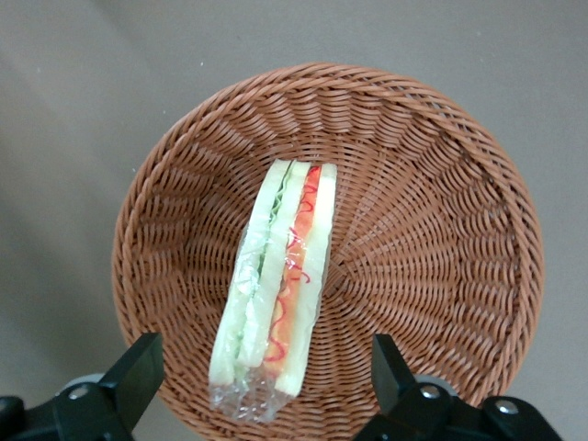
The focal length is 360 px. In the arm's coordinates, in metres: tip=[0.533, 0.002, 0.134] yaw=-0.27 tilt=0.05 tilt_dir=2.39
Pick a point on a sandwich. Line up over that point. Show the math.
Sandwich: at (280, 286)
Spot straight below the gripper: (274, 319)
Offset right in the picture ≈ 0.001 m
Offset up in the picture ≈ 0.014 m
Picture right, in the arm's axes = (cos(yaw), sin(yaw)) = (cos(-0.27), sin(-0.27)) = (0.964, -0.267)
Picture up, in the arm's axes = (-sin(yaw), cos(yaw)) = (0.267, 0.964)
Move = offset right · picture right + offset up · picture up = 0.001 · (0.964, -0.267) + 0.014 · (0.267, 0.964) = (0.005, 0.013) m
Goal = tip + move = (0.533, 0.002) + (0.005, 0.013) = (0.538, 0.015) m
Distance to move = √(0.005² + 0.013²) = 0.014 m
Already lined up (within 0.02 m)? 0.014 < 0.02, so yes
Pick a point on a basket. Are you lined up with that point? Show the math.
Basket: at (433, 230)
Spot straight below the gripper: (274, 319)
Offset right in the picture ≈ 0.112 m
Offset up in the picture ≈ 0.032 m
Picture right, in the arm's axes = (cos(yaw), sin(yaw)) = (cos(-0.27), sin(-0.27)) = (0.964, -0.267)
Picture up, in the arm's axes = (-sin(yaw), cos(yaw)) = (0.267, 0.964)
Move = offset right · picture right + offset up · picture up = 0.112 · (0.964, -0.267) + 0.032 · (0.267, 0.964) = (0.117, 0.001) m
Goal = tip + move = (0.533, 0.002) + (0.117, 0.001) = (0.650, 0.003) m
Distance to move = √(0.117² + 0.001²) = 0.117 m
Lined up (within 0.02 m)? 0.117 ≥ 0.02, so no
